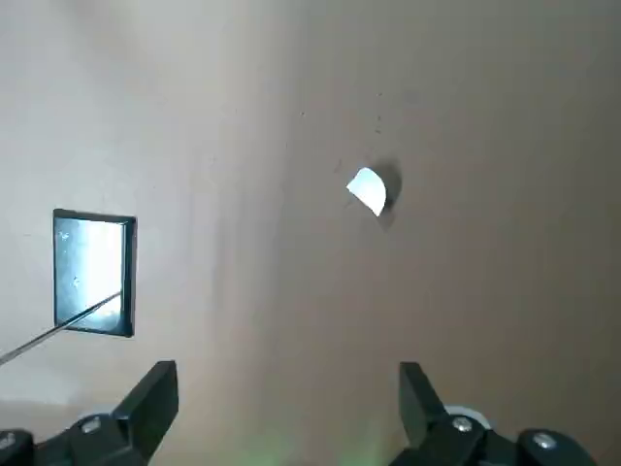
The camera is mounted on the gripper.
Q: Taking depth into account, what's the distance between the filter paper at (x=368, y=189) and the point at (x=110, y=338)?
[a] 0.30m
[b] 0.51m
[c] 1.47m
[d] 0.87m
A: [b]
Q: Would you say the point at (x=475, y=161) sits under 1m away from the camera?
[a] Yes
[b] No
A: [a]
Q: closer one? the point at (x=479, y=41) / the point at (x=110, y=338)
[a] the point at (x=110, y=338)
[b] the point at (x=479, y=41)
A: [b]
